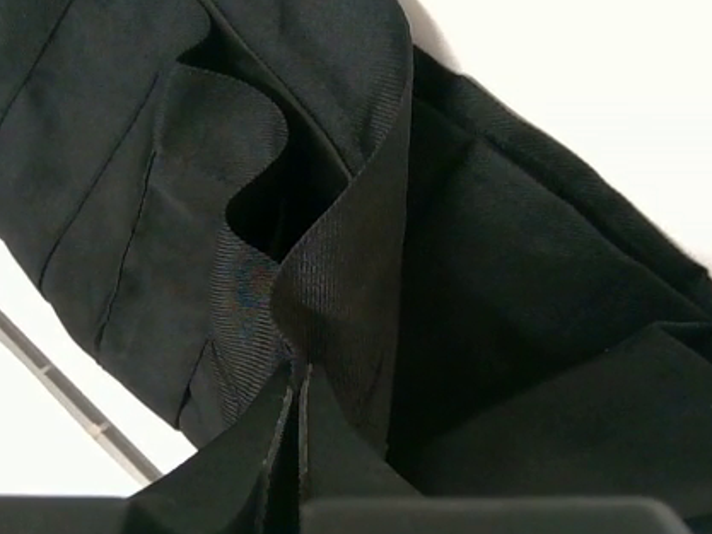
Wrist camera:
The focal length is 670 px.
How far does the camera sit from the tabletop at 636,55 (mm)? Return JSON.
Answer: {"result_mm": 161}
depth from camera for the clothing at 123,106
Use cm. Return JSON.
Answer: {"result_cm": 25.8}
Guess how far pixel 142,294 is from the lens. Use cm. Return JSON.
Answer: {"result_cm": 28.7}
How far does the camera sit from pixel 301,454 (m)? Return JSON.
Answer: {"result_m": 0.093}
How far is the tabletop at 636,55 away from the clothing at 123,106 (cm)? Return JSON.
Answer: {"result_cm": 18.3}
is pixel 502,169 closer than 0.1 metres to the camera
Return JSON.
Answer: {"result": false}
